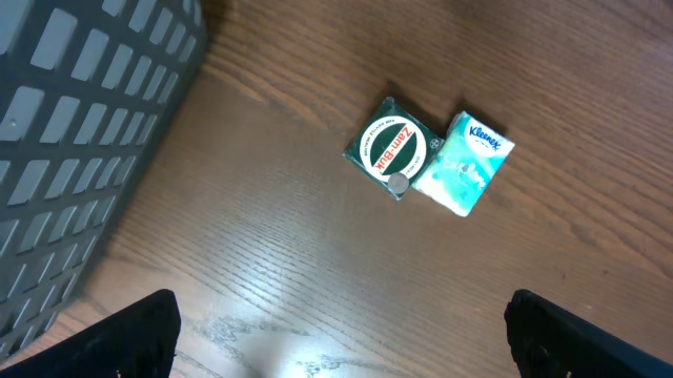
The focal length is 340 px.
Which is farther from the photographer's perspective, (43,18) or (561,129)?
(561,129)

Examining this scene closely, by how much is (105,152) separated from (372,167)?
0.193 m

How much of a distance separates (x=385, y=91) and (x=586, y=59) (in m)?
0.182

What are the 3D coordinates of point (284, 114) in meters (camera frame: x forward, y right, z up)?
(0.310, -0.049, 0.068)

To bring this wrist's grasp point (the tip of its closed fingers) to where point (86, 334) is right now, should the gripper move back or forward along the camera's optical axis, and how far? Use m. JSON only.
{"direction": "back", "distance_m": 0.025}

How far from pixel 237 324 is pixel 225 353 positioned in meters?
0.031

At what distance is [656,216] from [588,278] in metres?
0.083

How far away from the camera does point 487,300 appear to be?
31.6cm

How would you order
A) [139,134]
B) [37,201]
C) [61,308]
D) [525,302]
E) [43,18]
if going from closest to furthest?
1. [525,302]
2. [43,18]
3. [37,201]
4. [139,134]
5. [61,308]

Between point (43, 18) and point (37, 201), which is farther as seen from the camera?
point (37, 201)

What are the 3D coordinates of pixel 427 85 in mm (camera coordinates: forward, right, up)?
(306, 79, 94)

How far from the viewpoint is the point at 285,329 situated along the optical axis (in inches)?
12.66

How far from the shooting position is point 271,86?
0.308 metres

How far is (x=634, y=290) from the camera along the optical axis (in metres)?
0.313

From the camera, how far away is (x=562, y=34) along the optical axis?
301 millimetres

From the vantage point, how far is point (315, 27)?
0.305m

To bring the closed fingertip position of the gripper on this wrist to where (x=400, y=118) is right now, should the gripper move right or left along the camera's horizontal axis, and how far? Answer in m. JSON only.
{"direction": "right", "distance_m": 0.052}

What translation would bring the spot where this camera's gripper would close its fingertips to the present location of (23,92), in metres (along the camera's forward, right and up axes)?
(0.047, -0.132, 0.074)

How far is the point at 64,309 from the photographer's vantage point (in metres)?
0.319

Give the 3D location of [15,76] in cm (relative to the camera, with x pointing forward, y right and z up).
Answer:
(13.4, -12.8, 4.5)

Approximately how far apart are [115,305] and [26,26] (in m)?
0.277

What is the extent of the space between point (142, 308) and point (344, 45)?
0.278 meters

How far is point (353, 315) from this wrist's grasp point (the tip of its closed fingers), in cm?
24.0

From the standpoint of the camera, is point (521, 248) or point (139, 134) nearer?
point (139, 134)

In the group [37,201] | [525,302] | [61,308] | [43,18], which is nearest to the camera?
[525,302]

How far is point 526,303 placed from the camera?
85 millimetres

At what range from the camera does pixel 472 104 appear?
306 mm
